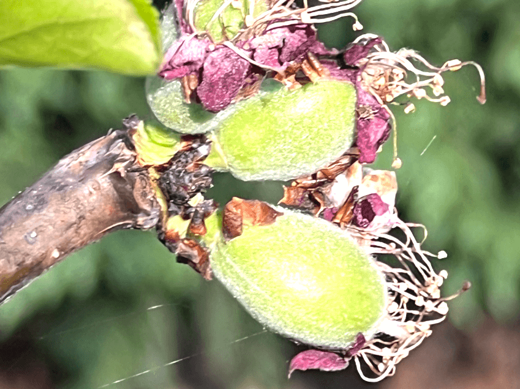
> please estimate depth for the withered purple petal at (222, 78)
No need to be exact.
0.06 meters
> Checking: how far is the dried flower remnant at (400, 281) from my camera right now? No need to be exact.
0.07 meters
